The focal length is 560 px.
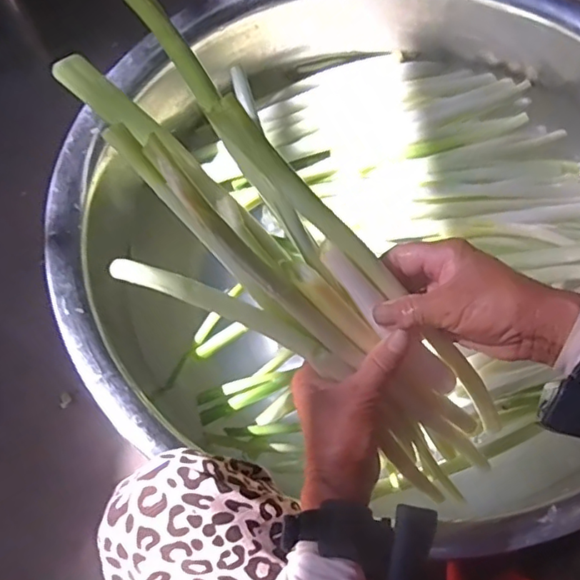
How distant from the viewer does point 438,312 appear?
0.359 m

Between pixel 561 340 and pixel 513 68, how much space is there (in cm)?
65.9

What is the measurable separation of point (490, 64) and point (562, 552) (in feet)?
2.349

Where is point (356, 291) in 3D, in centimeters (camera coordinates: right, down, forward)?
(4.8, 0.3, 38.3)

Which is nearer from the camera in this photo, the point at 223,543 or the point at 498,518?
the point at 223,543

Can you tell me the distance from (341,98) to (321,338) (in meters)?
0.631

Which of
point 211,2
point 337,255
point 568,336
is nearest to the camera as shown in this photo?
point 568,336

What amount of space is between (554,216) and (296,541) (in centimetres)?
56.7

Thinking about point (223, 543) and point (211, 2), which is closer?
point (223, 543)

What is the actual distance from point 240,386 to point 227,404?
0.026 m

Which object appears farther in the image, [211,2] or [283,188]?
[211,2]

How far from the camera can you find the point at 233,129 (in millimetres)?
350

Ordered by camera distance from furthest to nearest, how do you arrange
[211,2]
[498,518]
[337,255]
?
[211,2], [498,518], [337,255]

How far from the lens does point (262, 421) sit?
61.0cm

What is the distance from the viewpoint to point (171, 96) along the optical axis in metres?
0.814

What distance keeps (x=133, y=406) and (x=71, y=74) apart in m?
0.285

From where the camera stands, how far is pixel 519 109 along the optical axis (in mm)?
791

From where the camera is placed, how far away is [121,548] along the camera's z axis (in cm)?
35.0

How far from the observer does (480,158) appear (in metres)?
0.767

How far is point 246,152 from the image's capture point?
353 mm

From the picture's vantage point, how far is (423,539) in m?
0.356

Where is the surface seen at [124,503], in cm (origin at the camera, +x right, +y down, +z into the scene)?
(-10.4, 13.9, 36.3)

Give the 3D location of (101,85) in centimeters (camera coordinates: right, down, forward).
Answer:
(-10.9, -12.0, 38.4)
